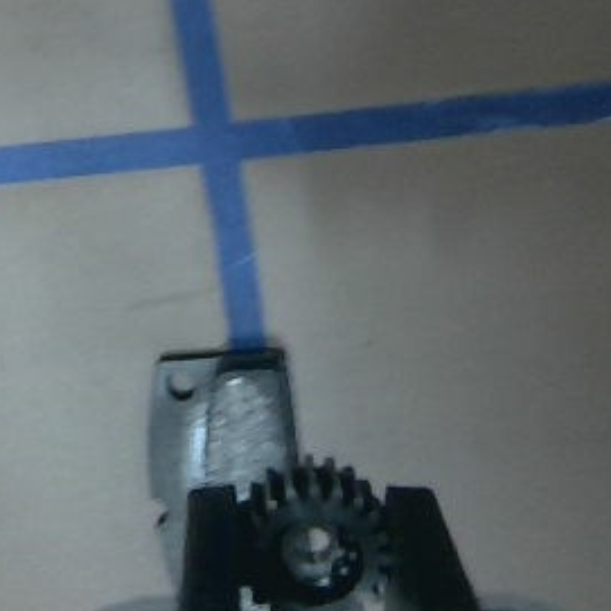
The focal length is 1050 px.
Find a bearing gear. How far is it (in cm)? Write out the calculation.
Position in the image: (321, 535)
Endpoints: (254, 551), (387, 547)
Span in pixels = √((387 - 254)² + (551 - 547)²) = 133 px
Real span ≈ 1.8 cm
Depth = focal length × real span / span in pixels = 1050 × 1.8 / 133 = 14.2 cm
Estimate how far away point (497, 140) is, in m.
0.25
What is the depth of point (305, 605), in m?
0.12
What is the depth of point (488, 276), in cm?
26.0
